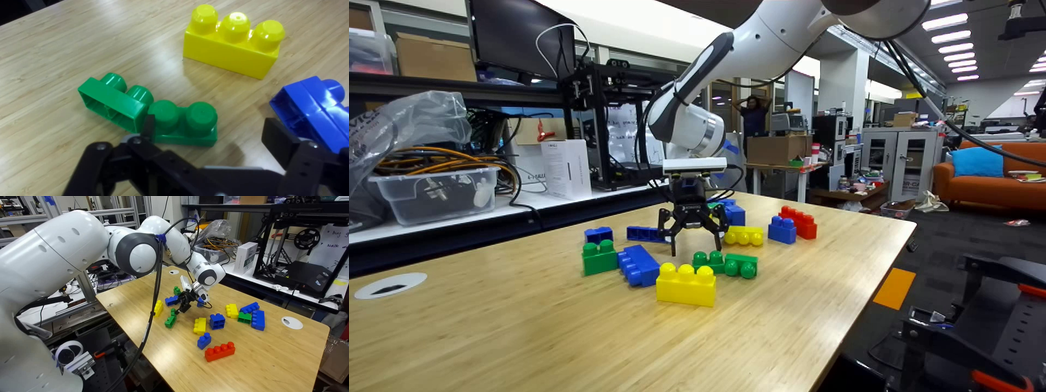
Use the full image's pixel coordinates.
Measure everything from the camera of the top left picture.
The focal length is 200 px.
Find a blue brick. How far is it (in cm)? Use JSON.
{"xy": [315, 111], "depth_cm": 16.7}
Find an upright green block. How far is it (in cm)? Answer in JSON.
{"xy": [188, 137], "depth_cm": 16.8}
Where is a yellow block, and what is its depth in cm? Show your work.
Pixel: (230, 52)
Edge pixels: (187, 26), (278, 53)
Size in pixels = sqrt((278 - 187)^2 + (53 - 26)^2) = 95 px
Actual size: about 9.3 cm
Distance from the camera = focal length * actual size / size in pixels = 200 * 9.3 / 95 = 19.6 cm
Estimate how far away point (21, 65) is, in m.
0.230
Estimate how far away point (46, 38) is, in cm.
25.1
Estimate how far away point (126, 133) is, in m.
0.189
